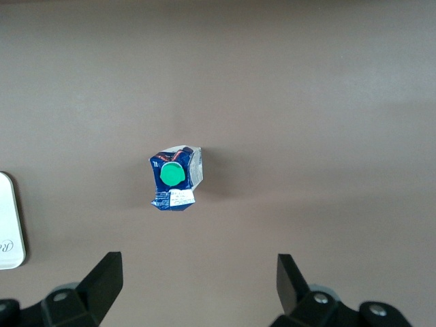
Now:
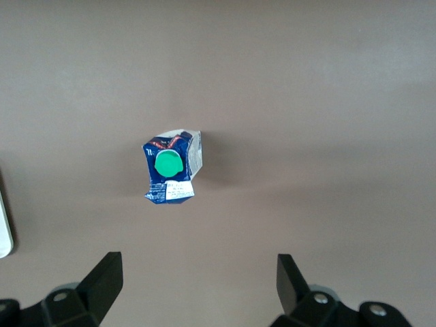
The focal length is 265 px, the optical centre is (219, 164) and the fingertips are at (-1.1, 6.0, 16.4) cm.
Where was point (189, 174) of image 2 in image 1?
[190, 185]
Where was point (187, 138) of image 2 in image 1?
[189, 152]
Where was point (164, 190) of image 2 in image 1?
[168, 197]
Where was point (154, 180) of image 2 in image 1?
[160, 189]
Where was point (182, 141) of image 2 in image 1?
[184, 154]
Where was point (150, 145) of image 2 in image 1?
[156, 158]
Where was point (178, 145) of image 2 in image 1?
[181, 158]
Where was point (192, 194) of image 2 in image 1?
[193, 201]
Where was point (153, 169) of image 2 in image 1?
[159, 178]
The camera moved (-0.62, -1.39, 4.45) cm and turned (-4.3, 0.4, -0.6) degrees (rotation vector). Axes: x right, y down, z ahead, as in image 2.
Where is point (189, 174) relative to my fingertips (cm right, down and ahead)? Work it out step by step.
In image 1: (190, 185)
Lens distortion: small, but there's too little parallax to triangulate reliably
Depth by eye ≈ 33.1 cm
Right of the camera = (x - centre x) · depth / focal length = (189 - 219) · 33.1 / 265 = -3.7 cm
Down from the camera = (y - centre y) · depth / focal length = (174 - 164) · 33.1 / 265 = 1.2 cm
Offset = (right, down, depth) - fingertips = (-3.7, 1.2, 33.1) - (-1.1, 6.0, 16.4) = (-2.6, -4.8, 16.7) cm
Between the fingers? no
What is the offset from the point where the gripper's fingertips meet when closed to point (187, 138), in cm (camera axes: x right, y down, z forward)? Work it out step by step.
In image 1: (189, 152)
Lens distortion: small
Corrected for the turn = (189, 152) rotated by (4.3, -0.4, 0.6) degrees = (187, 132)
Parallax in y = 132 - 138 = -6 px, too small to triangulate
Depth by eye ≈ 36.6 cm
Right of the camera = (x - centre x) · depth / focal length = (187 - 219) · 36.6 / 265 = -4.4 cm
Down from the camera = (y - centre y) · depth / focal length = (138 - 164) · 36.6 / 265 = -3.6 cm
Offset = (right, down, depth) - fingertips = (-4.4, -3.6, 36.6) - (-1.1, 6.0, 16.4) = (-3.3, -9.6, 20.2) cm
Between the fingers? no
